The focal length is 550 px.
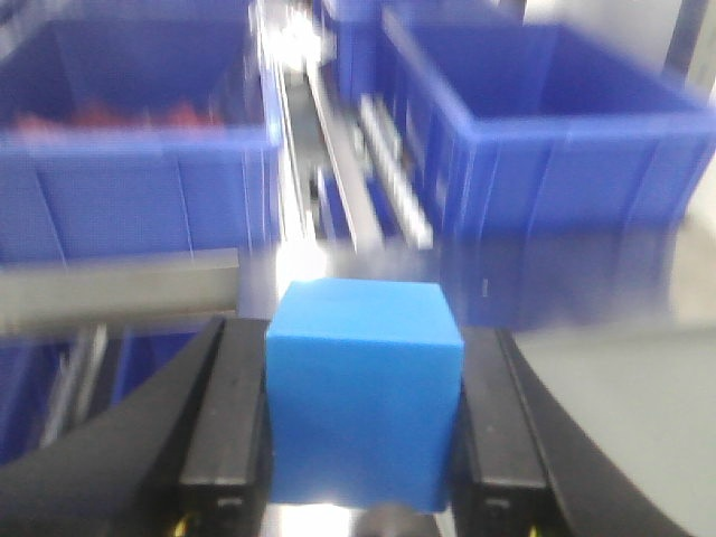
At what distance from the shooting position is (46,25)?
85.3 cm

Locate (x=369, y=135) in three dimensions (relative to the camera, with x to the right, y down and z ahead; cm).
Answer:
(4.0, -19.2, 99.2)

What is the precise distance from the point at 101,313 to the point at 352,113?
1.995ft

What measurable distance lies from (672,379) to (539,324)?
0.376ft

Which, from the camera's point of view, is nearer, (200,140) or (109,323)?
(200,140)

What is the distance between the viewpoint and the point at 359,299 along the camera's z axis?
0.365 feet

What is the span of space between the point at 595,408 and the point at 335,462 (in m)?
0.38

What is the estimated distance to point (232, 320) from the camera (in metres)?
0.12

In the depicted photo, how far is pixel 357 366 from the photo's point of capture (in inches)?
3.82

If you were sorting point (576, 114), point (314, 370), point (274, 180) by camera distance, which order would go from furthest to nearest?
point (576, 114) > point (274, 180) > point (314, 370)

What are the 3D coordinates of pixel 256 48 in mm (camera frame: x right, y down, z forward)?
(-128, -275, 787)

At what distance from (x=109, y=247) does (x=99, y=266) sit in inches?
0.99

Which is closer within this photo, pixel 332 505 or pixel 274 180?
pixel 332 505

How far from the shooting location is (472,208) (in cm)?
66.4

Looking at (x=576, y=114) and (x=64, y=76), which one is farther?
(x=576, y=114)

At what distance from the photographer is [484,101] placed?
105.0 centimetres

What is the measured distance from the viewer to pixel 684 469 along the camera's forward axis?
38.4 cm

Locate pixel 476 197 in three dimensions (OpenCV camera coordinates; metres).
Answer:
(0.151, -0.054, 0.656)

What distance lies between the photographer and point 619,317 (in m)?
0.54

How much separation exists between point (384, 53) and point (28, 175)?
0.65m

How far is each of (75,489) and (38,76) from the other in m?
0.89

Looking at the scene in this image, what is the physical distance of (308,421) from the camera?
0.335 feet

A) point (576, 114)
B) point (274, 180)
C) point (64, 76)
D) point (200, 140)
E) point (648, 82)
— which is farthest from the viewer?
point (576, 114)
